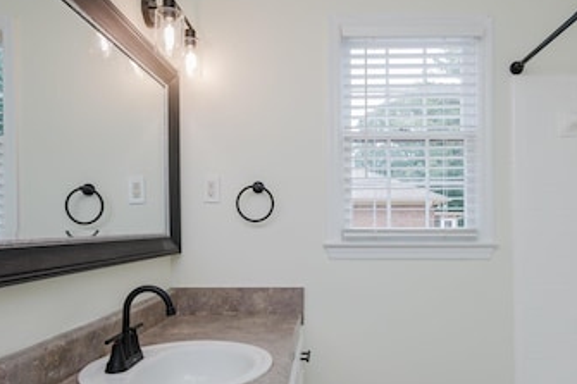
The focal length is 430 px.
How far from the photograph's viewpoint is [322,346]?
191 centimetres

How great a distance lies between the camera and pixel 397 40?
2.09m

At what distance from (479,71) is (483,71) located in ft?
0.06

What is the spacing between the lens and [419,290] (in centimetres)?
189

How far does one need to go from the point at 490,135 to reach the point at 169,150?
1.44m

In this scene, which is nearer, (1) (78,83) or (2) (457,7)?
(1) (78,83)

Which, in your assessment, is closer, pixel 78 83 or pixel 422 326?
pixel 78 83

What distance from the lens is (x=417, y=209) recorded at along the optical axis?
1.97 metres

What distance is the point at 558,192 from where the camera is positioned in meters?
1.85

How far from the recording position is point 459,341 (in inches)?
72.0

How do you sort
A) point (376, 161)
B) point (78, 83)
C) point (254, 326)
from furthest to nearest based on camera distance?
point (376, 161)
point (254, 326)
point (78, 83)

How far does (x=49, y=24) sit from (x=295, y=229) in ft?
3.74

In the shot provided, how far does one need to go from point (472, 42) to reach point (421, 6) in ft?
0.96

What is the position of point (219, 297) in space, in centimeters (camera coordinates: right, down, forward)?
(-30, 50, 199)

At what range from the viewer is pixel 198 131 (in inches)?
82.9

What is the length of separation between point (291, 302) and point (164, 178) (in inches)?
30.4

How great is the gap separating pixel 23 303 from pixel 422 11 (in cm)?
193

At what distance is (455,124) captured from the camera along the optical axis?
2.02 meters

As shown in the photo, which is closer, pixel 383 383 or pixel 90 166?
pixel 90 166

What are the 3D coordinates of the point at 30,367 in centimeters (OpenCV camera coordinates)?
(-58, 41, 103)

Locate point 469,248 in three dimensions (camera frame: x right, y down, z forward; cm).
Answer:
(85, 27, 186)

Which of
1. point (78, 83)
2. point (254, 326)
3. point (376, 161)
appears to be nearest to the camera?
point (78, 83)

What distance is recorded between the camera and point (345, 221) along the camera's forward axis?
6.56 feet
